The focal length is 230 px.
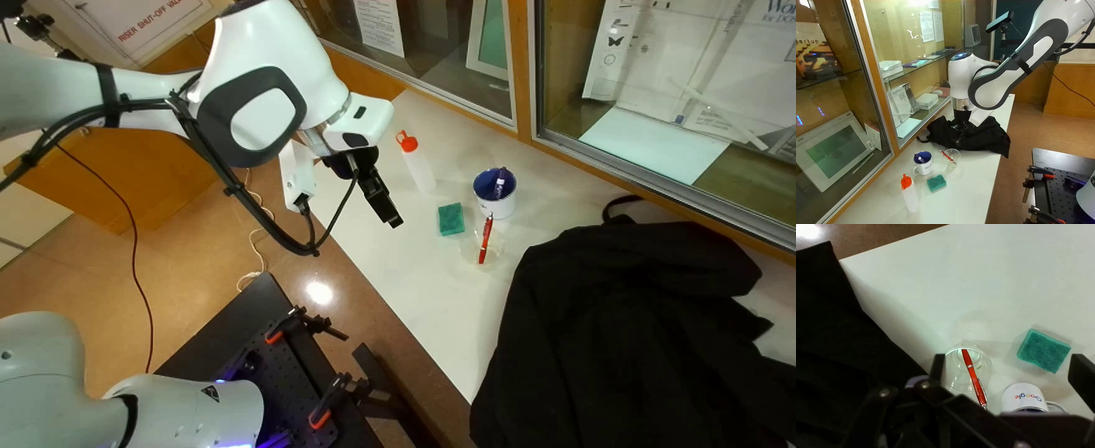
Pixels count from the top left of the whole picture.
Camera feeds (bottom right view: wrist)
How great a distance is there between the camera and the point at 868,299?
0.443 metres

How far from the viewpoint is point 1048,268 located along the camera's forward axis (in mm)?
374

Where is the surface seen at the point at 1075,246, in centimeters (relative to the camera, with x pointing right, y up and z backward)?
(21.0, 14.5, -35.6)

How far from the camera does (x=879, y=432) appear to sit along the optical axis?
0.085 m

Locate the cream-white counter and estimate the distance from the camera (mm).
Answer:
(1011,286), 395 mm

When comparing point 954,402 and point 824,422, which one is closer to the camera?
point 954,402

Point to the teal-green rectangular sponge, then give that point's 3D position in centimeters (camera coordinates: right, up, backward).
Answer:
(1044, 350), at (18.3, -2.8, -41.1)

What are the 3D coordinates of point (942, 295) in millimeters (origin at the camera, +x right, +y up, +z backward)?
(-5, 74, -420)

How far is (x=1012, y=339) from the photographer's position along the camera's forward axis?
0.431 metres

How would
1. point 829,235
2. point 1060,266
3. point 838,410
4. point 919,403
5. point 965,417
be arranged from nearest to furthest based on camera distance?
point 965,417
point 919,403
point 1060,266
point 838,410
point 829,235

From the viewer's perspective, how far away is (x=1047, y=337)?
0.406 meters

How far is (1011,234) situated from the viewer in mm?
365

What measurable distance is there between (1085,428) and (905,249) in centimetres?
38.6

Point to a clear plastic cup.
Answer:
(960, 375)

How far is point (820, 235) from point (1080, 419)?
142.3 cm

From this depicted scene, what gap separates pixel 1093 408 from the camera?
0.414 feet

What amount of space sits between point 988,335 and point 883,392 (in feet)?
1.135

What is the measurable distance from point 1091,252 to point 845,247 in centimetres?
118.0

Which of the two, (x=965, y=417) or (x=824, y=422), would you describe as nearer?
(x=965, y=417)

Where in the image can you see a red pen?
[974,378]

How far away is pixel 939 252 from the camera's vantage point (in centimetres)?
39.4
